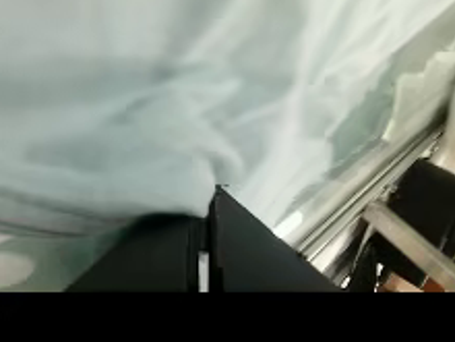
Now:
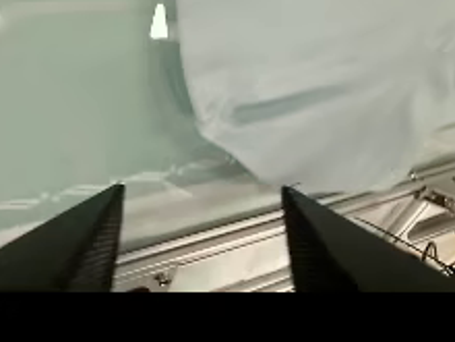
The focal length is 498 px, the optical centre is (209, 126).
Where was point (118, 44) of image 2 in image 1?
out of view
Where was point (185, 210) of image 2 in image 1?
out of view
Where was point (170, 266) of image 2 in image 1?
out of view
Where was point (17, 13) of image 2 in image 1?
out of view
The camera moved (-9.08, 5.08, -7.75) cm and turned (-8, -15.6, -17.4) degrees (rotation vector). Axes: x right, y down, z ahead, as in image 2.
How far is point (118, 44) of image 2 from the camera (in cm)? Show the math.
Same point in image 1: out of view, so can't triangulate
Depth by eye ≈ 21.2 cm
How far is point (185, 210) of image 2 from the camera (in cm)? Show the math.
Same point in image 1: out of view, so can't triangulate
Depth by eye ≈ 32.7 cm
